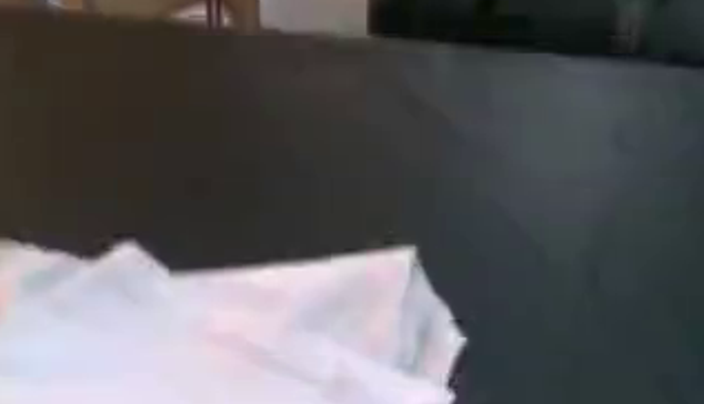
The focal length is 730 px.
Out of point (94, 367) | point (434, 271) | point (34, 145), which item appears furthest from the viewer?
point (34, 145)

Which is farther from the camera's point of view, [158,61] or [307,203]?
[158,61]

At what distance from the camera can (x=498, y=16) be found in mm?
1520

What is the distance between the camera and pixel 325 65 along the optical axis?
590mm

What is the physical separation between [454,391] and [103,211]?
9.09 inches

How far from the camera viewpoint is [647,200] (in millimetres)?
447

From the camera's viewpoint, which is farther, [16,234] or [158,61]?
[158,61]

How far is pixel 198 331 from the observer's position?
329 mm

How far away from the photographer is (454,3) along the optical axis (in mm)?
1536

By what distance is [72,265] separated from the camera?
36.2cm

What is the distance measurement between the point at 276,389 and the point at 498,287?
0.467 ft

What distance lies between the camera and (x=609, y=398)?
1.046 feet

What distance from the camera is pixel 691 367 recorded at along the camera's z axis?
33.7 cm

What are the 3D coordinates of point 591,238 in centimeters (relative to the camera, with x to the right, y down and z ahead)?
(13.3, 2.1, 41.4)

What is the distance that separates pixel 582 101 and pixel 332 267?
279mm

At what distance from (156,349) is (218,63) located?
0.329 metres

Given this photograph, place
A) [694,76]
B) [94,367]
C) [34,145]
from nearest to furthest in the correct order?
[94,367] → [34,145] → [694,76]

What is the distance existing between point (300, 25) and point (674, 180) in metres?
2.532

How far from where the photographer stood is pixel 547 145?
1.626 feet

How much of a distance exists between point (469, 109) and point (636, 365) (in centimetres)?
24.6

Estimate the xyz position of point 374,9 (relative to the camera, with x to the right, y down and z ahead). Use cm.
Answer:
(4.6, -42.8, 169.5)

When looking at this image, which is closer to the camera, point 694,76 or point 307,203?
point 307,203

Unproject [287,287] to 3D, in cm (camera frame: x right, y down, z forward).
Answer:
(-3.2, 4.2, 35.0)
